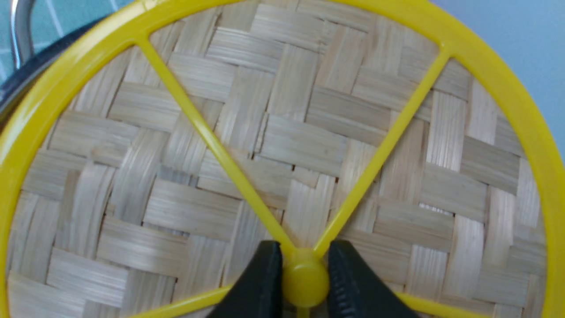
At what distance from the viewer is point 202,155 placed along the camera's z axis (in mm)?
117

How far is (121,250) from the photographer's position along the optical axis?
113 mm

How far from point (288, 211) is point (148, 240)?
40 mm

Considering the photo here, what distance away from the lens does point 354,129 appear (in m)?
0.120

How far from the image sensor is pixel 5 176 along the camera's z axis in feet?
0.386

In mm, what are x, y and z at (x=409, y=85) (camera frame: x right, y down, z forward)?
(36, -25, 123)

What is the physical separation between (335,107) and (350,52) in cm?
1.8

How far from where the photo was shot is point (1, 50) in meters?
0.206

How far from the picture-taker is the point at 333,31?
0.124 m

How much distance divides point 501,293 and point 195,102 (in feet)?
0.354

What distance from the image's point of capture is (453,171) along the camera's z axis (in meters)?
0.123

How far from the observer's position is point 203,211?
0.115m

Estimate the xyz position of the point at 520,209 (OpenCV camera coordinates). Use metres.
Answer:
(0.071, 0.013, 0.124)

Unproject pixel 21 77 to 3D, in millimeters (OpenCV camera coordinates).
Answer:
(-129, -42, 193)

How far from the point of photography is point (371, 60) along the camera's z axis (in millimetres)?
123

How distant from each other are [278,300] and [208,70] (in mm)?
70

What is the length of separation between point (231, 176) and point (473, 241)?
7.4 cm
